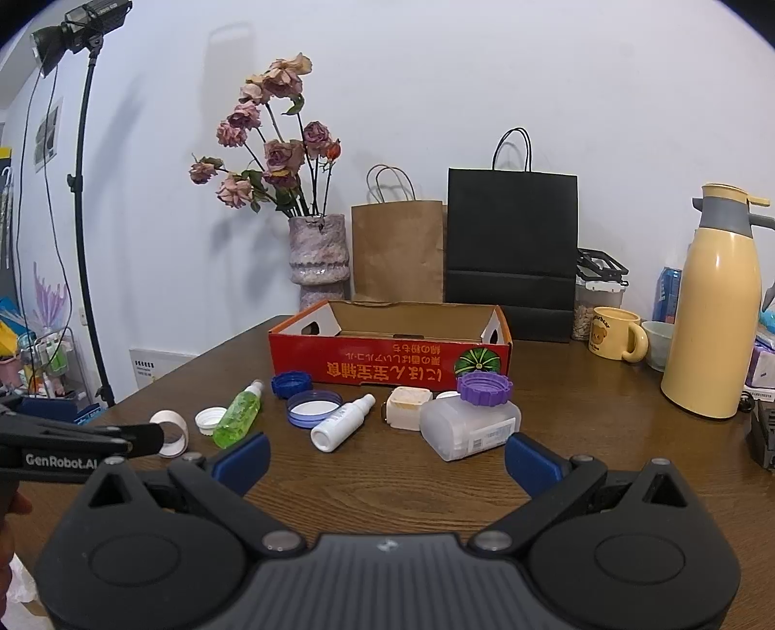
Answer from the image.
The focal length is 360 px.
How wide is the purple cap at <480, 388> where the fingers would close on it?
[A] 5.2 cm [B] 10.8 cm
[A] 5.2 cm
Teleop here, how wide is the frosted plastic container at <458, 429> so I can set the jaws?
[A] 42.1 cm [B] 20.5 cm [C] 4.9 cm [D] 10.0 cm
[C] 4.9 cm
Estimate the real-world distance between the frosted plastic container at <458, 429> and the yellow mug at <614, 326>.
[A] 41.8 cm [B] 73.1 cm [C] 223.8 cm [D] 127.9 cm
[A] 41.8 cm
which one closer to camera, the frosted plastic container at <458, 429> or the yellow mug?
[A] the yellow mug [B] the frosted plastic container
[B] the frosted plastic container
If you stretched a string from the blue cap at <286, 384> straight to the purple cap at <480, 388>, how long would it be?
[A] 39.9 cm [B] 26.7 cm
[B] 26.7 cm
